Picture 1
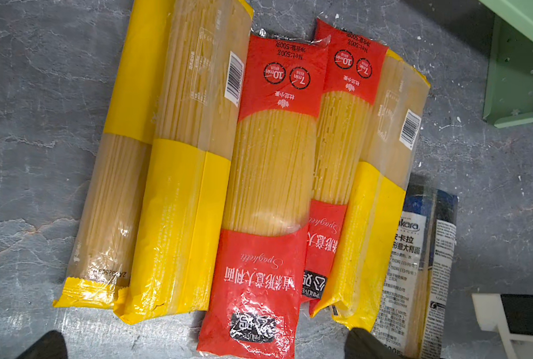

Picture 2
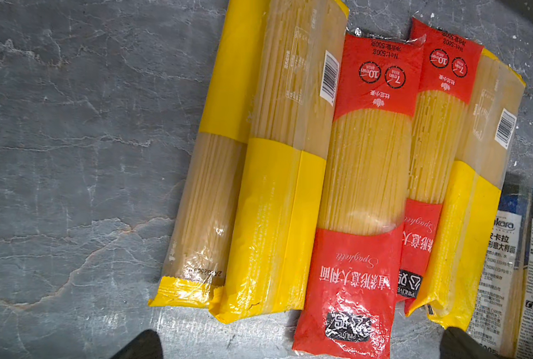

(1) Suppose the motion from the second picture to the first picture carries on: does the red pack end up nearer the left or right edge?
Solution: left
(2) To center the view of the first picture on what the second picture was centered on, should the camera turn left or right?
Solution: left
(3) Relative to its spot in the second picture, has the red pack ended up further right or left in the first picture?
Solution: left
